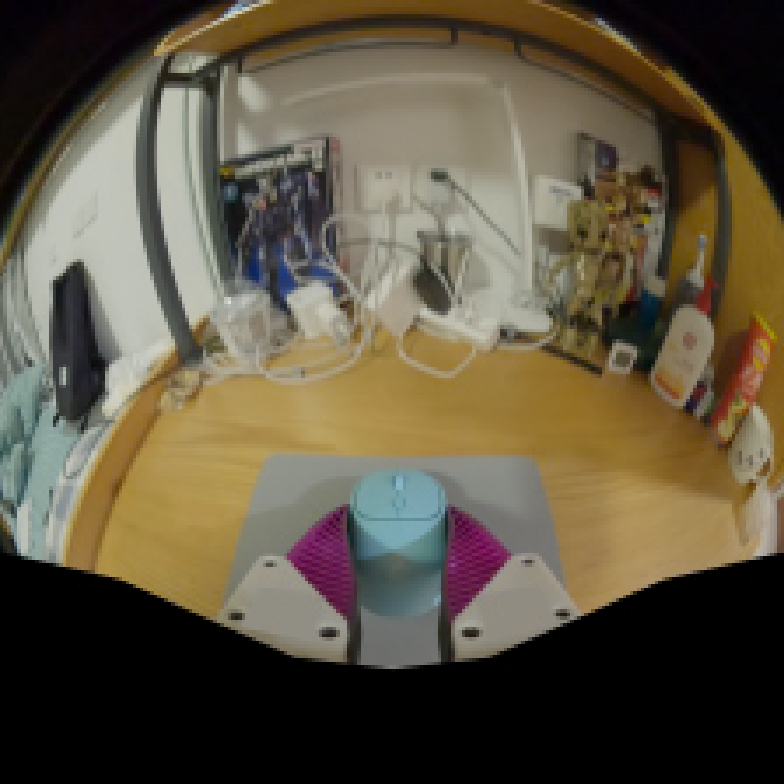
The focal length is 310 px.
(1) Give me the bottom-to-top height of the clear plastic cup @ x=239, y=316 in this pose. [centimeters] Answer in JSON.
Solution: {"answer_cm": 9.8}
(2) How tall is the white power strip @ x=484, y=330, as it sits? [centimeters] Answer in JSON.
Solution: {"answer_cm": 4.3}
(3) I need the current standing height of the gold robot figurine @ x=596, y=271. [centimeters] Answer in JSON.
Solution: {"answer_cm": 21.9}
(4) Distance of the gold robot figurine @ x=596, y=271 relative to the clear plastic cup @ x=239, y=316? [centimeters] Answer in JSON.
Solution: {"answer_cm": 53.6}
